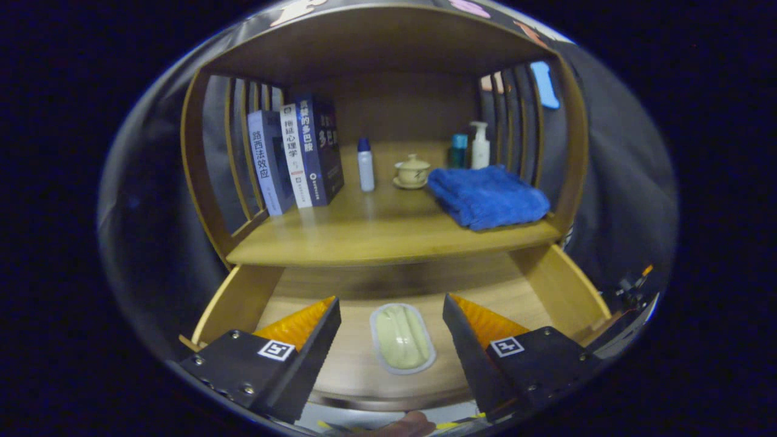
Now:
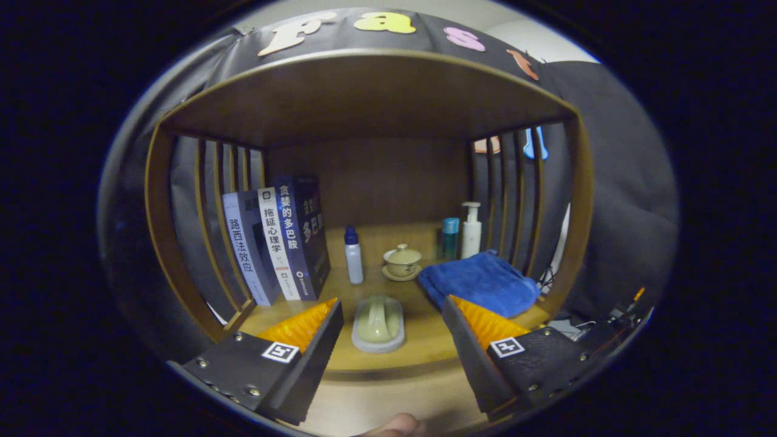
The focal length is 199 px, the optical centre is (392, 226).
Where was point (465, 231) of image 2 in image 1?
[474, 148]
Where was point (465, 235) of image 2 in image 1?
[474, 151]
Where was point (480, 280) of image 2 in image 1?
[487, 182]
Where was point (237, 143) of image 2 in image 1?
[262, 81]
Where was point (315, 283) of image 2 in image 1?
[328, 189]
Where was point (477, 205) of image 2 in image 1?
[484, 125]
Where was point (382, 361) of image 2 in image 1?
[384, 245]
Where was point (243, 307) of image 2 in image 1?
[255, 216]
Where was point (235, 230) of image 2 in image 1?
[257, 141]
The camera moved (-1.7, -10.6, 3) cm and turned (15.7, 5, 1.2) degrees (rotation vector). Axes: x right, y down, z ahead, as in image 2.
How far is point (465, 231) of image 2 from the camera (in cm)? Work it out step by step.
In image 1: (474, 148)
Lens distortion: too large to triangulate
Depth ≈ 45.1 cm
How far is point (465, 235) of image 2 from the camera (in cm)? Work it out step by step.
In image 1: (474, 151)
Lens distortion: too large to triangulate
Depth ≈ 45.0 cm
